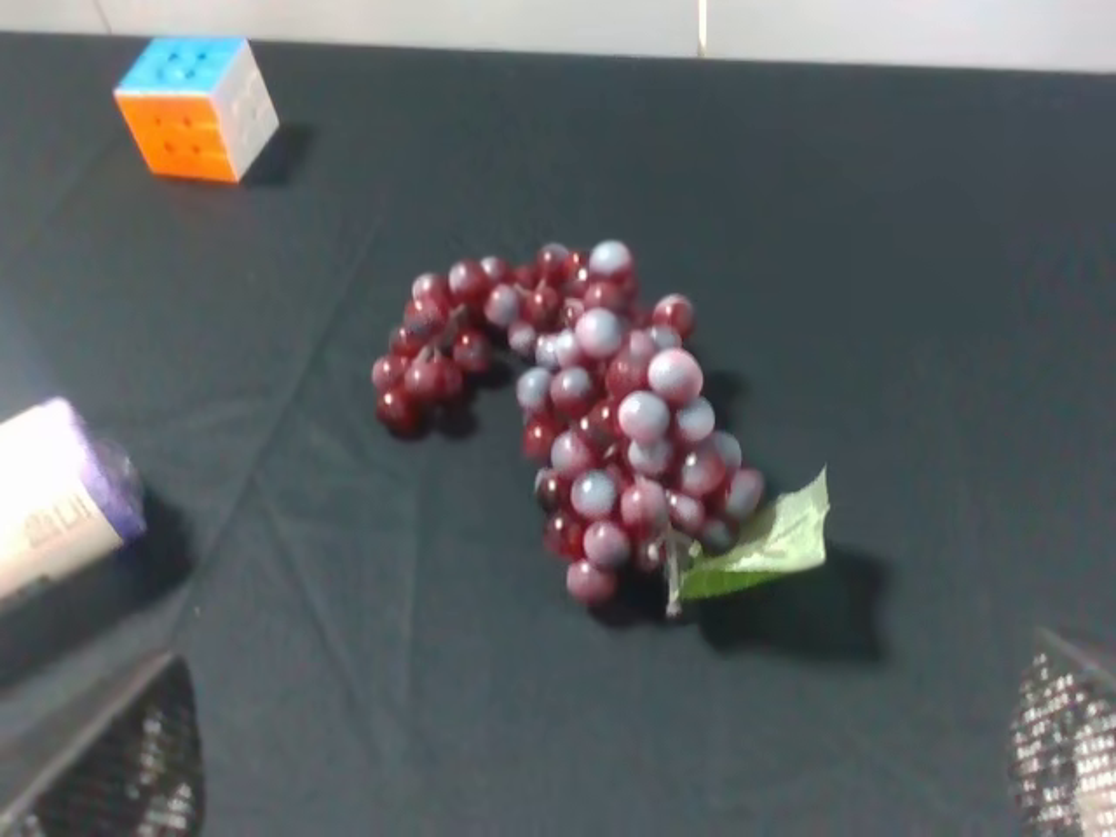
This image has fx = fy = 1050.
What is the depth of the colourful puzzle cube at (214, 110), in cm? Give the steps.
Physical size ≈ 7.7 cm
Endpoints: (121, 110), (274, 110)
Size in the image = 274 − 121 = 153 px
Depth = focal length × physical size ÷ size in the image = 1050 × 7.7 ÷ 153 = 52.8 cm
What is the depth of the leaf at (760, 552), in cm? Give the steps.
Physical size ≈ 6.0 cm
Endpoints: (683, 596), (825, 515)
Size in the image = √((825 − 683)² + (596 − 515)²) = 163 px
Depth = focal length × physical size ÷ size in the image = 1050 × 6.0 ÷ 163 = 38.7 cm
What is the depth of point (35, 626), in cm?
42.1
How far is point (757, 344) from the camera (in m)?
0.50
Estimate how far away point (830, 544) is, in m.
0.42
